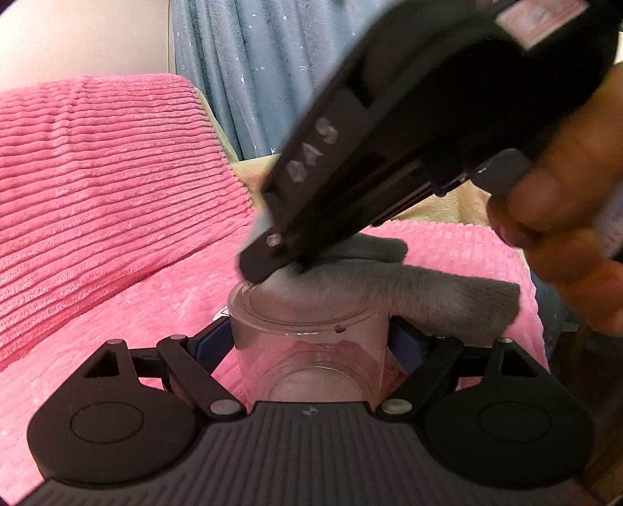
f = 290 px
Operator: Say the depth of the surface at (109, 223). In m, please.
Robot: 0.349 m
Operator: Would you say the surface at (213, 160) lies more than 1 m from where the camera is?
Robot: no
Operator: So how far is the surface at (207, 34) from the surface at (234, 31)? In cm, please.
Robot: 8.5 cm
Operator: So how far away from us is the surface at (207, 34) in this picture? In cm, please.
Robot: 59.1 cm
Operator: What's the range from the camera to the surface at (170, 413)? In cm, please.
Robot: 5.3 cm
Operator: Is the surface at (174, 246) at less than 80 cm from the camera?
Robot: yes
